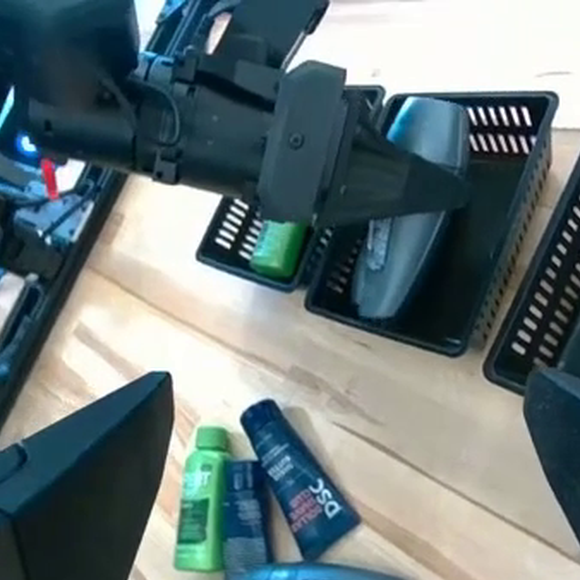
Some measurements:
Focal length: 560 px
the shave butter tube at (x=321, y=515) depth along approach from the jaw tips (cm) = 18.5
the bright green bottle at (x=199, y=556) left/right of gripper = left
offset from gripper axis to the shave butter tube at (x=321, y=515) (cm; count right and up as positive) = -0.3, -18.8
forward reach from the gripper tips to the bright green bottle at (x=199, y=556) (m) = 0.194
